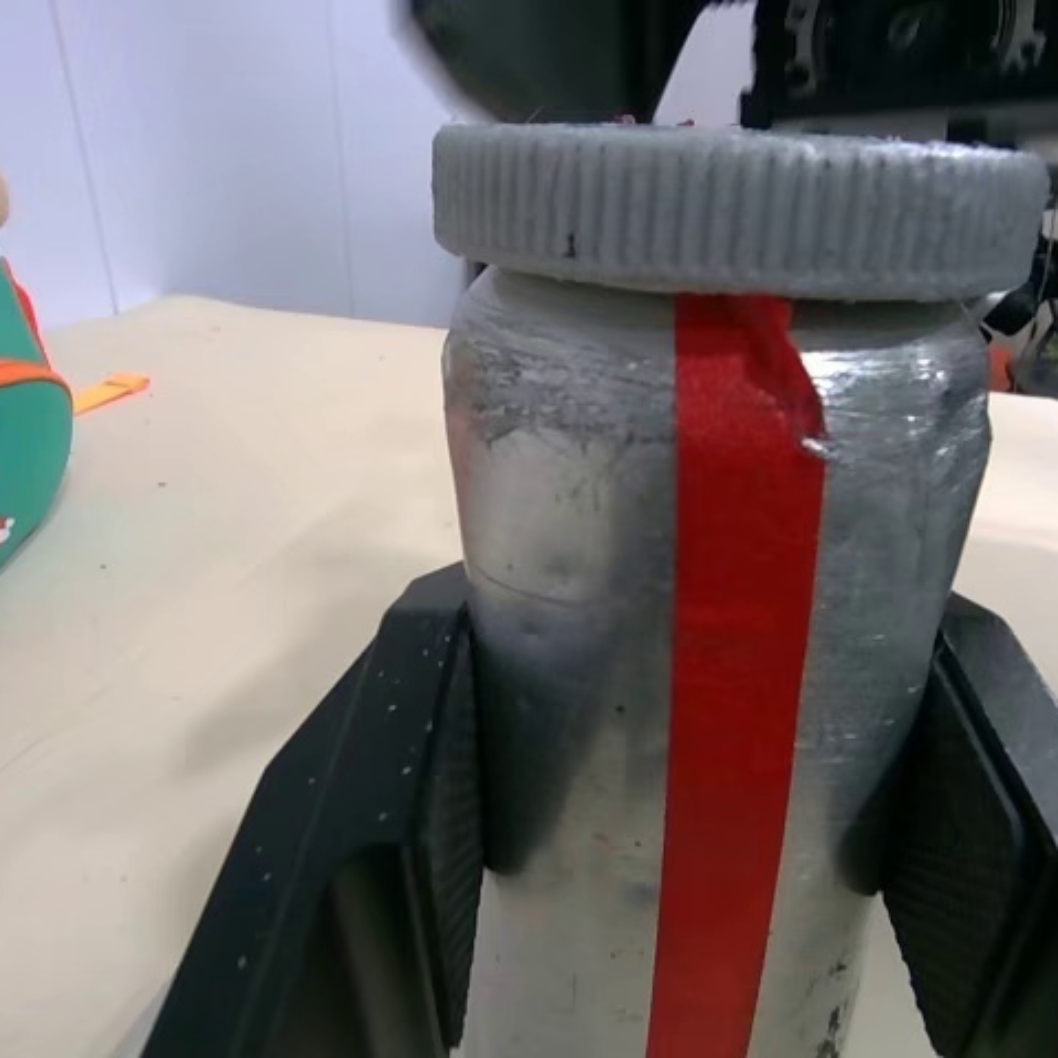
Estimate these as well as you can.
[request] I need the width of the lid at (735,208). I need it in cm.
[reply] 1.1 cm
[request] So how far away from us is the lid at (735,208) in this picture?
a) 2.3 cm
b) 1.4 cm
c) 5.7 cm
d) 3.6 cm
[reply] c)
[request] Quick question, how long is the lid at (735,208)?
a) 4.5 cm
b) 2.9 cm
[reply] a)
